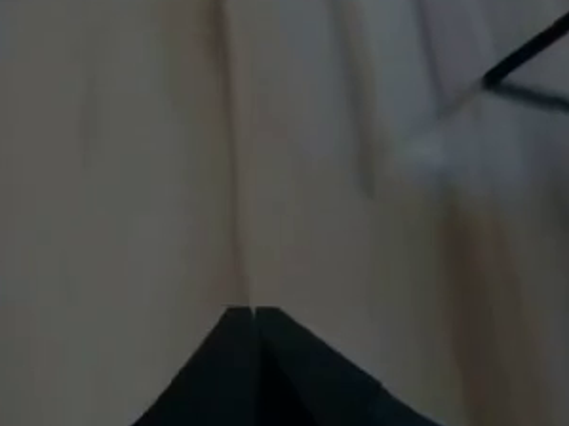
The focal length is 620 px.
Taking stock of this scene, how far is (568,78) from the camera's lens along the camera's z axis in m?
0.470

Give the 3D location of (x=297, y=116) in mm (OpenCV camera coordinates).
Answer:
(5, -48, 319)

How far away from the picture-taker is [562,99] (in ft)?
1.490

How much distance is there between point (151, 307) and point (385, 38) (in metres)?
0.231

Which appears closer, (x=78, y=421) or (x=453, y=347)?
(x=78, y=421)

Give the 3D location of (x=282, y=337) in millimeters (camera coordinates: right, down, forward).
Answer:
(-1, 18, 90)

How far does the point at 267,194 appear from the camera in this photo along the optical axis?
28.8 cm

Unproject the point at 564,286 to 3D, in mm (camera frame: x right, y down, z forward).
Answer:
(155, 42, 374)

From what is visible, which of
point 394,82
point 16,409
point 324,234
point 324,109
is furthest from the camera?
point 394,82

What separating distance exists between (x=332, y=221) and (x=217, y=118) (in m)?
0.073

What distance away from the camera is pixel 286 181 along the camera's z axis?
0.298m

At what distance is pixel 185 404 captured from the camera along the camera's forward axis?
0.067 metres

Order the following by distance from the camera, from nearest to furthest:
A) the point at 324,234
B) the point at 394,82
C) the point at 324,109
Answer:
the point at 324,234
the point at 324,109
the point at 394,82

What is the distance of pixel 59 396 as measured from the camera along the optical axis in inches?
8.05

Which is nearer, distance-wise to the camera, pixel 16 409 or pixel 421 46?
pixel 16 409

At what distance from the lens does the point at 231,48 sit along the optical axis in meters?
0.314

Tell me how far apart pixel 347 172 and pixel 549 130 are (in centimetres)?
18.0

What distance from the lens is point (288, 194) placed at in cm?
29.5

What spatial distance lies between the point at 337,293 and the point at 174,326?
83 mm

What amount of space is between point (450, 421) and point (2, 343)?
0.199m

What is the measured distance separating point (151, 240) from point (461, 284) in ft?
0.549

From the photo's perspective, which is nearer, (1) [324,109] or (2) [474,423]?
(2) [474,423]

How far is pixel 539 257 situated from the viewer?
14.66 inches
